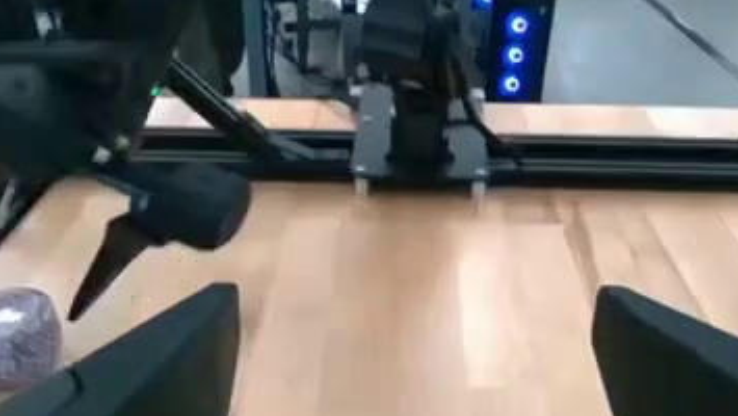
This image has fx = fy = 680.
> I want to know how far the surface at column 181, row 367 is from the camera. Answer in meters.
The camera is 0.080 meters from the surface at column 181, row 367.
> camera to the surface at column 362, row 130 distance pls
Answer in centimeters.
Looks like 66.1 centimeters.
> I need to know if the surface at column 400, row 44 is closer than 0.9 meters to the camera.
yes
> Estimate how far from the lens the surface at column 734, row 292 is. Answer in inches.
It's roughly 19.7 inches from the lens.
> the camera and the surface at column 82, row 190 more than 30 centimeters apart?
yes
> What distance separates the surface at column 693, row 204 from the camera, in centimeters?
The surface at column 693, row 204 sits about 59.9 centimeters away.
